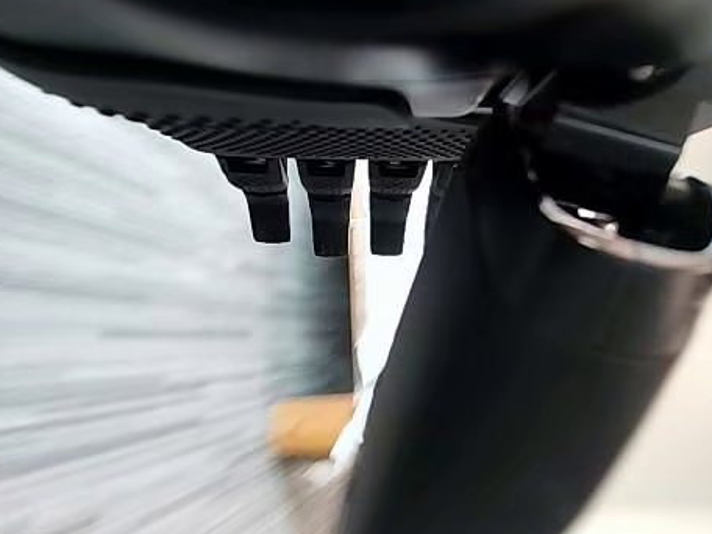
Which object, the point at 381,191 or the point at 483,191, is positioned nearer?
the point at 483,191

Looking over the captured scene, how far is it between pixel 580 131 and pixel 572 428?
0.038 meters

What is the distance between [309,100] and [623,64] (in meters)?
0.041

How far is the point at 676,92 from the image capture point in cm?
5.8

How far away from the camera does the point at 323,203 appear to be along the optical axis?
0.171 metres

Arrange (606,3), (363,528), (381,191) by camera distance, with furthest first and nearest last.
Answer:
1. (381,191)
2. (363,528)
3. (606,3)

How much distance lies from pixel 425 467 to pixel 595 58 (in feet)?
0.192

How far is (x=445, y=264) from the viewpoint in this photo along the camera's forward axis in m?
0.064

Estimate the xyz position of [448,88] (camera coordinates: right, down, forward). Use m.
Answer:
(0.012, -0.024, 0.061)

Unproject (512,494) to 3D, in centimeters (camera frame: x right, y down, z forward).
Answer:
(2.2, 3.2, 6.7)

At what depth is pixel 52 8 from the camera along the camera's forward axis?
2.05 inches

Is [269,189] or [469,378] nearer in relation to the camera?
[469,378]

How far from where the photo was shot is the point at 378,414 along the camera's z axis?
0.241ft

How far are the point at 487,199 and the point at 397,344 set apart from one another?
2.6 cm

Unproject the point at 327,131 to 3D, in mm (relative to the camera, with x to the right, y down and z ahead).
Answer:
(-5, -23, 79)

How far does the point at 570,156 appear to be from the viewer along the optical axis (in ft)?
0.194

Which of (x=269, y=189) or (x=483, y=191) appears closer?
(x=483, y=191)

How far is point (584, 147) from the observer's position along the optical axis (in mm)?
59

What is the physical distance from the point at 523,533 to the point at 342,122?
6.7 cm

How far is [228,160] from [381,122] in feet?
0.216

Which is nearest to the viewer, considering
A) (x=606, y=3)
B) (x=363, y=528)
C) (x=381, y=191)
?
(x=606, y=3)

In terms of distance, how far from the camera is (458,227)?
0.207 ft

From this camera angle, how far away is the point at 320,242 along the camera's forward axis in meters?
0.194
